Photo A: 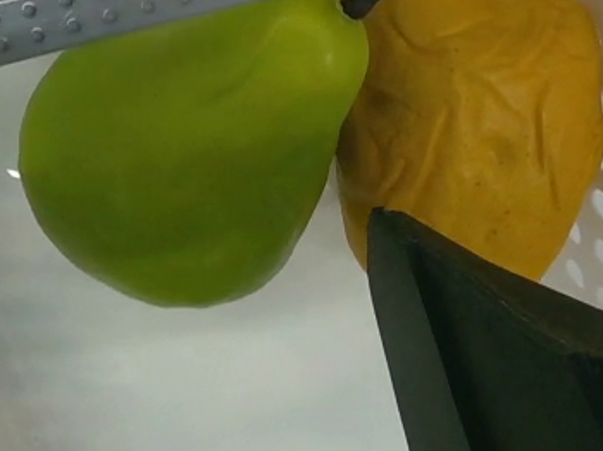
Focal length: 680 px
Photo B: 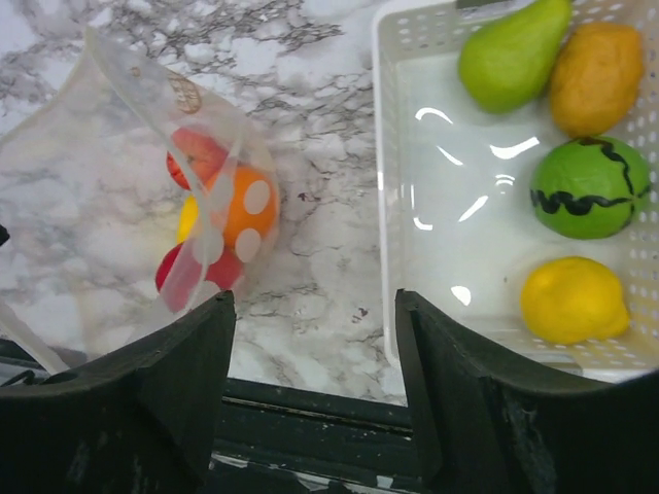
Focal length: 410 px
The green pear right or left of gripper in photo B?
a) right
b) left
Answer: a
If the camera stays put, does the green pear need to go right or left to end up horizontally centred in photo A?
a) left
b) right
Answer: b
